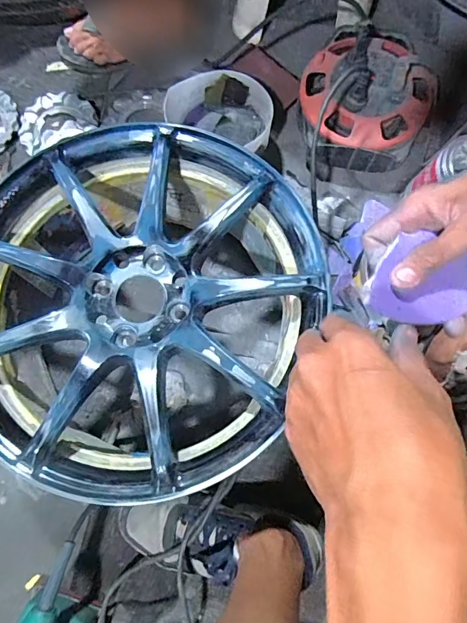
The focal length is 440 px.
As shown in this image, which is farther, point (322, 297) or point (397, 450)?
point (322, 297)

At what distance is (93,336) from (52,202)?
0.201 m

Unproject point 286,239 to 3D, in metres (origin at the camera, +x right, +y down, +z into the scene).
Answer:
(0.065, -0.088, 0.534)

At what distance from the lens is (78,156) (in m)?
0.537

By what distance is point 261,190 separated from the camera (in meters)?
0.511

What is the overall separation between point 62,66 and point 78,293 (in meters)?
0.518

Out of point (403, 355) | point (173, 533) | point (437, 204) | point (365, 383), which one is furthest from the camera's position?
point (173, 533)

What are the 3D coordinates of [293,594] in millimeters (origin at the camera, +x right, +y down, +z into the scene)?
(58, 272, 429)

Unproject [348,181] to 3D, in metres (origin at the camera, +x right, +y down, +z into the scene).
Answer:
(0.195, -0.220, 0.736)

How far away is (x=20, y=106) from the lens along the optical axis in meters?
0.746

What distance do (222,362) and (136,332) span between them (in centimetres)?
11.5

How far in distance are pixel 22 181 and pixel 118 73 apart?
1.172 ft

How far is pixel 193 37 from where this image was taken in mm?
733

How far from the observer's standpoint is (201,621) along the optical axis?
0.588 m

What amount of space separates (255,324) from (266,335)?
25mm

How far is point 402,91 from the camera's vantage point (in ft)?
2.191

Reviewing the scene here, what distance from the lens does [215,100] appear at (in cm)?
71.4

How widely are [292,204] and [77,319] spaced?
0.281m

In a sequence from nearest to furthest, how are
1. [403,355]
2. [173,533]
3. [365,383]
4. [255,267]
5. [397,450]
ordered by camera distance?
[397,450] < [365,383] < [403,355] < [173,533] < [255,267]

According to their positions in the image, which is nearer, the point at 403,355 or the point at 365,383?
the point at 365,383

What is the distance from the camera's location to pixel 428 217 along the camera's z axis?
32.7 cm

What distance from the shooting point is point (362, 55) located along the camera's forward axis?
0.680 metres

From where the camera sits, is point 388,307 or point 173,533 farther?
point 173,533
